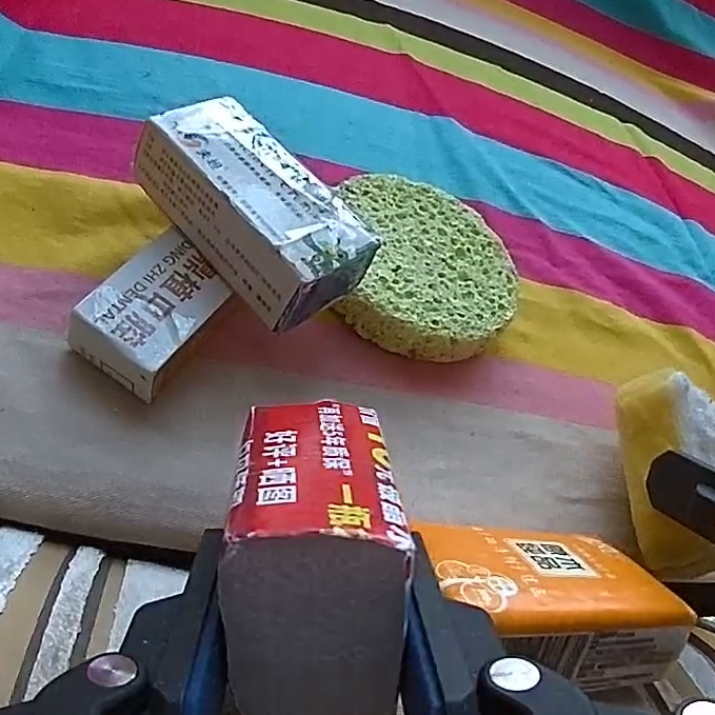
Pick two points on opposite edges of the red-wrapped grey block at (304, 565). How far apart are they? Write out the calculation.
Real size ≈ 2.7 cm
Opposite edges: (222, 556), (410, 578)
Size in the image = sqrt((410 - 222)^2 + (578 - 556)^2) = 189 px
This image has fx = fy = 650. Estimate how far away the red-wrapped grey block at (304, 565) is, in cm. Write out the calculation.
Depth = focal length * real size / size in the image = 650 * 2.7 / 189 = 9.3 cm
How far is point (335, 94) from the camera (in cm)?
29.5
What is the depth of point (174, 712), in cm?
7.1
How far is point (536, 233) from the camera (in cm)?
28.0
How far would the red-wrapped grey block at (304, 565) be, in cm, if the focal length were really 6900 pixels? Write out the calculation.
Depth = focal length * real size / size in the image = 6900 * 2.7 / 189 = 98.6 cm
